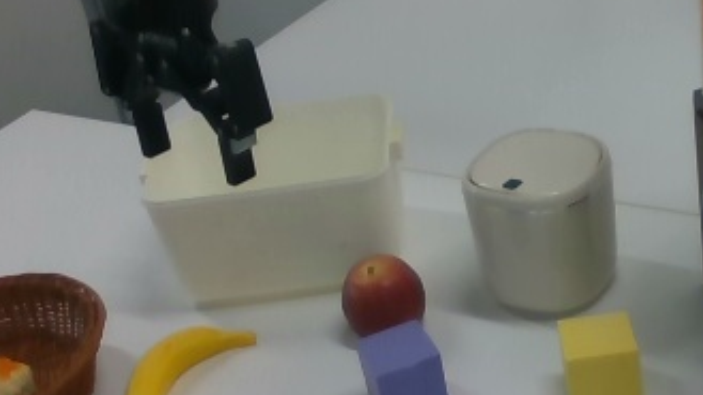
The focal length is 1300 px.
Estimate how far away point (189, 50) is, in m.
0.855
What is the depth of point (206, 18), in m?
0.856
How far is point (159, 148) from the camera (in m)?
0.952
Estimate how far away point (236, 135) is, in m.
0.874
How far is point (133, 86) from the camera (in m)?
0.904
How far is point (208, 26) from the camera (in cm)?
85.9
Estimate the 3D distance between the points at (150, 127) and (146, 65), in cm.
7.0
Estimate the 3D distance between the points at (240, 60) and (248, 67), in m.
0.008
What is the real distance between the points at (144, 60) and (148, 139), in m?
0.081
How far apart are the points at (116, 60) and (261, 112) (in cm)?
13.3
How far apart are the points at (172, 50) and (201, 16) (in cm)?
3.5
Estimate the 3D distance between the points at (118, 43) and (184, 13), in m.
0.097
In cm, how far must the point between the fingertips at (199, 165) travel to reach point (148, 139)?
4.6
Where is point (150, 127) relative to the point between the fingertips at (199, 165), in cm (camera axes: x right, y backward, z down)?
-3.8, -1.0, -2.9
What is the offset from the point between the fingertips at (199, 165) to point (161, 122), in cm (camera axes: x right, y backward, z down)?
-3.2, -1.7, -3.3
